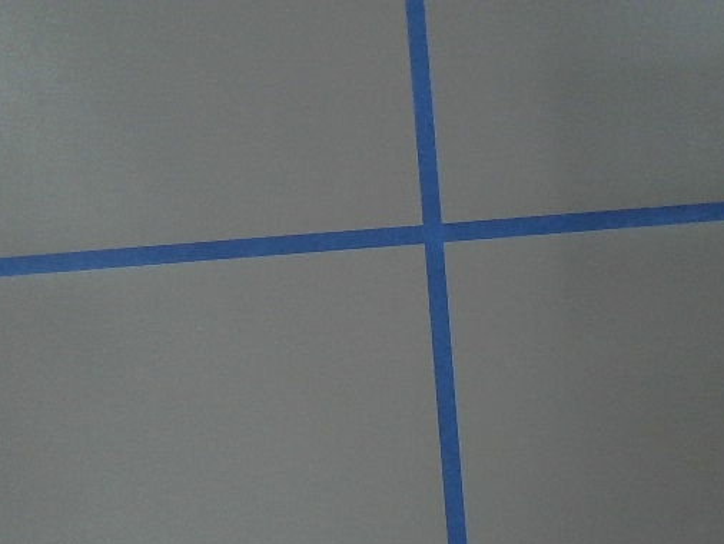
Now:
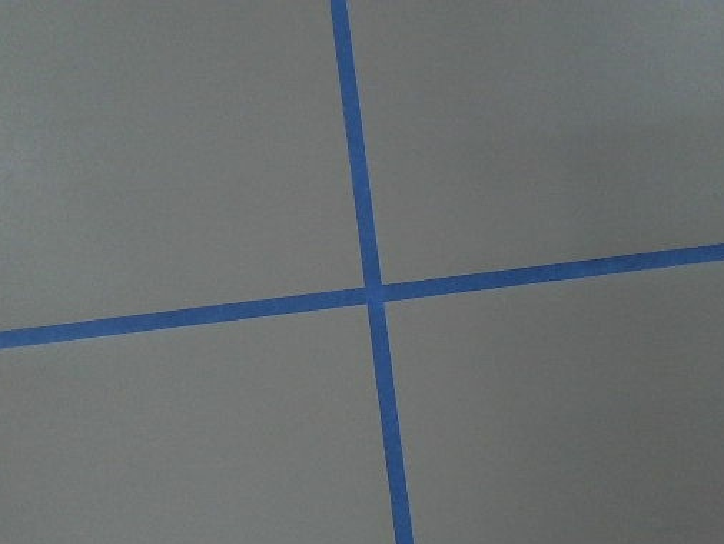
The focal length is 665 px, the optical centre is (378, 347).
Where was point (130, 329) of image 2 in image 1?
[164, 260]
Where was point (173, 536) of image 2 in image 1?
[204, 486]
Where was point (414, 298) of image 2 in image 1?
[476, 239]
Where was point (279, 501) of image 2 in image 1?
[320, 454]
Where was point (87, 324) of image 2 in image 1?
[117, 252]
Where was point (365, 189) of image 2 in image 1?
[428, 116]
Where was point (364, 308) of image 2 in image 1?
[421, 248]
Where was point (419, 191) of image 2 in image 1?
[488, 120]
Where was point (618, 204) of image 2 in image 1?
[708, 145]
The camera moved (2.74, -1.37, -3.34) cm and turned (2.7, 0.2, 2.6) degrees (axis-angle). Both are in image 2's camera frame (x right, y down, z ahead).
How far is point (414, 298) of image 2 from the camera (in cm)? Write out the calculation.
Same point in image 1: (476, 239)
Lens distortion: small
Corrected for the turn = (476, 239) rotated by (-2.7, -0.2, -2.6) degrees = (469, 267)
Shift in x = 469 - 414 = 55 px
Pixels from centre = 469 - 378 = 91 px
Depth = (focal length * move right - pixels from centre * move ahead) / shift = (665 * 2.74 - 91 * (-3.34)) / 55 = (1822.1 - (-303.94)) / 55 = 2126.04 / 55 = 38.7 cm
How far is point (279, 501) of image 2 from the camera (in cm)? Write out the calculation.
Same point in image 1: (320, 454)
Lens distortion: small
Corrected for the turn = (320, 454) rotated by (-2.7, -0.2, -2.6) degrees = (323, 489)
Shift in x = 323 - 279 = 44 px
Pixels from centre = 323 - 378 = -55 px
Depth = (focal length * move right - pixels from centre * move ahead) / shift = (665 * 2.74 - (-55) * (-3.34)) / 44 = (1822.1 - 183.7) / 44 = 1638.4 / 44 = 37.2 cm
